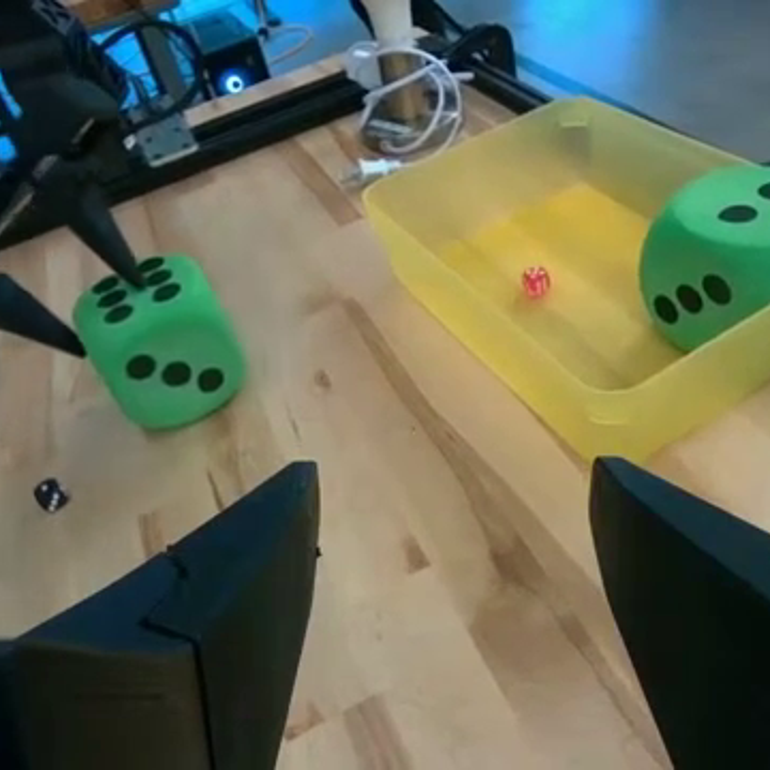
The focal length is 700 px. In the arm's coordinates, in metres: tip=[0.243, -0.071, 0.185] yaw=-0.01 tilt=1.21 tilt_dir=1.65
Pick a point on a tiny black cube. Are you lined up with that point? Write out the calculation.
Tiny black cube: at (48, 497)
Spot straight below the gripper: below the picture
Error right in the picture ≈ -0.267 m
Error up in the picture ≈ 0.184 m
Picture right, in the arm's axes = (cos(yaw), sin(yaw)) = (cos(-0.01), sin(-0.01)) = (1.000, -0.010)
Picture up, in the arm's axes = (-sin(yaw), cos(yaw)) = (0.010, 1.000)
Move = error right × picture right + error up × picture up = -0.267 × (1.000, -0.010) + 0.184 × (0.010, 1.000) = (-0.265, 0.187) m
Goal = tip + move = (0.243, -0.071) + (-0.265, 0.187) = (-0.022, 0.116) m
Length of the move = √((-0.265)² + 0.187²) = 0.324 m
Lined up (within 0.02 m)? 0.324 ≥ 0.02, so no
